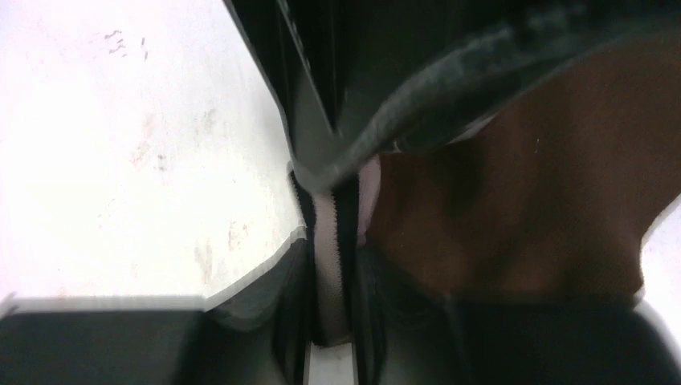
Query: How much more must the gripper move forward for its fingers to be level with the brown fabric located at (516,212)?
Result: 0.9 centimetres
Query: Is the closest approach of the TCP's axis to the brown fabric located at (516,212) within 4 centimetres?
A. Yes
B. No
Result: B
